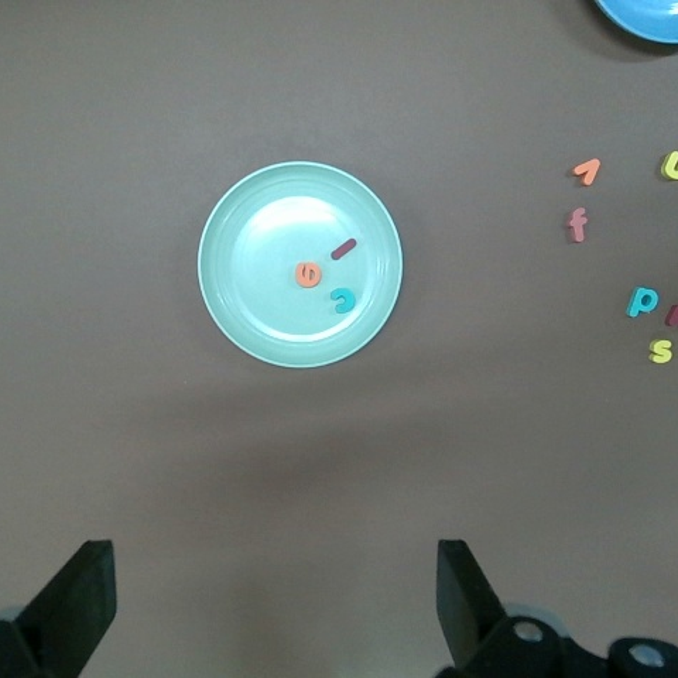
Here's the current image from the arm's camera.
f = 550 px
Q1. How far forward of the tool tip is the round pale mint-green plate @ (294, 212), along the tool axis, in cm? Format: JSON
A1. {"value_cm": 38.8}

